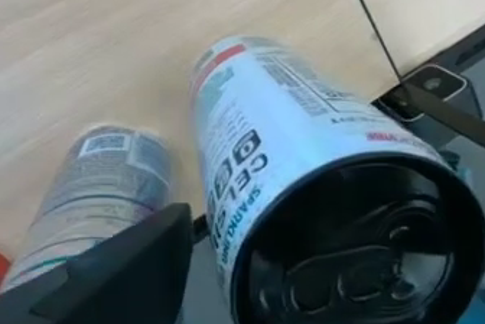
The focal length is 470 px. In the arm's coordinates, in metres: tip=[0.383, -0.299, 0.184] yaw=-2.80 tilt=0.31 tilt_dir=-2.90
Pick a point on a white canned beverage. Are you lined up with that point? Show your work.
White canned beverage: at (347, 224)
Where the gripper would land: (344, 225)
Error right in the image ≈ -0.001 m
Error up in the image ≈ 0.003 m
Image right, in the arm's axes = (cos(yaw), sin(yaw)) = (cos(-2.80), sin(-2.80)) = (-0.942, -0.335)
Image up, in the arm's axes = (-sin(yaw), cos(yaw)) = (0.335, -0.942)
Move = error right * image right + error up * image up = -0.001 * (-0.942, -0.335) + 0.003 * (0.335, -0.942) = (0.002, -0.002) m
Goal = tip + move = (0.383, -0.299) + (0.002, -0.002) = (0.385, -0.301) m
Distance to move = sqrt(0.002^2 + (-0.002)^2) = 0.003 m
Lined up (within 0.02 m)? 0.003 < 0.02, so yes
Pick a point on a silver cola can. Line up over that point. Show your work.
Silver cola can: at (110, 190)
Where the gripper would land: (344, 225)
Error right in the image ≈ -0.058 m
Error up in the image ≈ -0.018 m, ignoring height (the point only appears above the landing spot because of the viewpoint)
Image right, in the arm's axes = (cos(yaw), sin(yaw)) = (cos(-2.80), sin(-2.80)) = (-0.942, -0.335)
Image up, in the arm's axes = (-sin(yaw), cos(yaw)) = (0.335, -0.942)
Move = error right * image right + error up * image up = -0.058 * (-0.942, -0.335) + (-0.018) * (0.335, -0.942) = (0.049, 0.036) m
Goal = tip + move = (0.383, -0.299) + (0.049, 0.036) = (0.432, -0.263) m
Distance to move = sqrt(0.049^2 + 0.036^2) = 0.061 m
Lined up already (within 0.02 m)? 0.061 >= 0.02, so no
